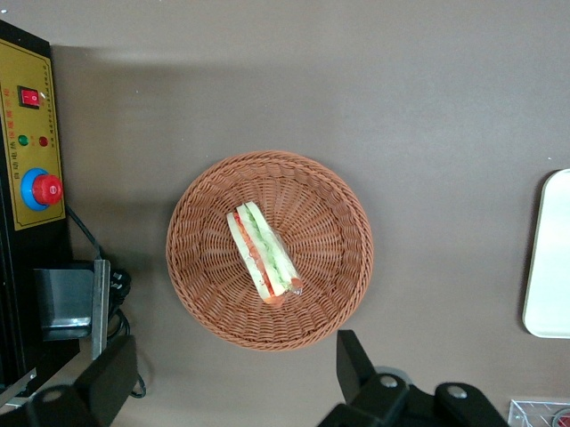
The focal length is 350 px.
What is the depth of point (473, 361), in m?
0.565
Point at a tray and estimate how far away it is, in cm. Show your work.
Location: (550, 258)
Edges: (545, 181), (545, 337)
Apparent span = 337 − 181 = 156 px
Actual span ≈ 25.1 cm
Distance = focal length × actual span ÷ apparent span = 350 × 25.1 ÷ 156 = 56.3 cm
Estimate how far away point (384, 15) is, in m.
0.479
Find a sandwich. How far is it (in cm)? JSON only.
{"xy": [261, 253], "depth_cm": 44.8}
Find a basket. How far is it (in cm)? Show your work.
Location: (329, 294)
Edges: (166, 251), (372, 251)
Apparent span = 372 − 166 = 206 px
Actual span ≈ 29.1 cm
Distance = focal length × actual span ÷ apparent span = 350 × 29.1 ÷ 206 = 49.4 cm
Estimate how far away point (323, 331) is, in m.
0.504
